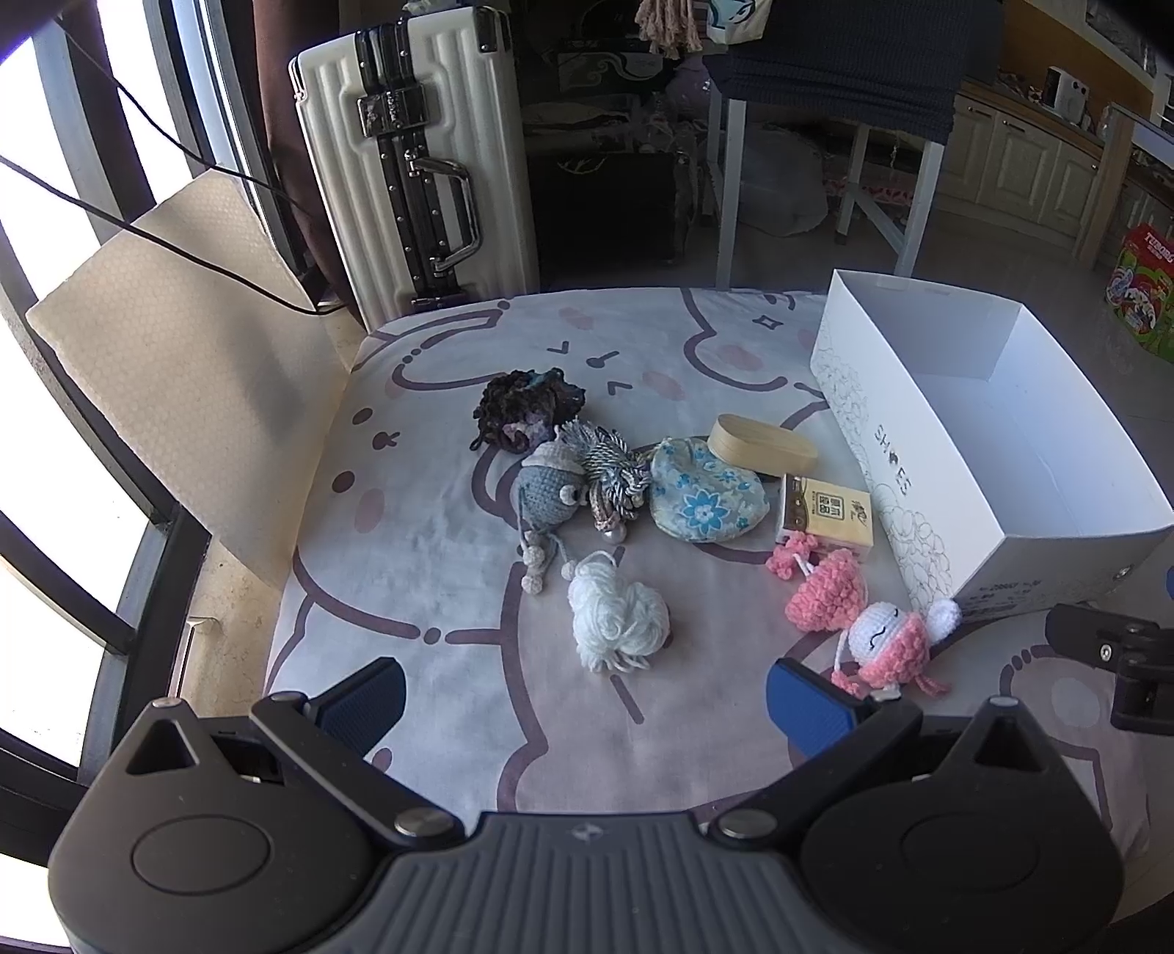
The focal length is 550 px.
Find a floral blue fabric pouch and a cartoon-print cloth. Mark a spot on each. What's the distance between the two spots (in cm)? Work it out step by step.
Floral blue fabric pouch: pixel (703, 498), depth ≈ 38.4 cm
Cartoon-print cloth: pixel (405, 561), depth ≈ 40.4 cm
Gap in the image plane ≈ 22.6 cm
Depth gap = 40.4 − 38.4 = 2.0 cm
Straight-line distance = √(gap in the image plane² + depth gap²) = √(22.6² + 2.0²) = 22.7 cm
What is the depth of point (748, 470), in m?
0.41
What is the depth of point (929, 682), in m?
0.30
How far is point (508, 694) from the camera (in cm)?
34.0
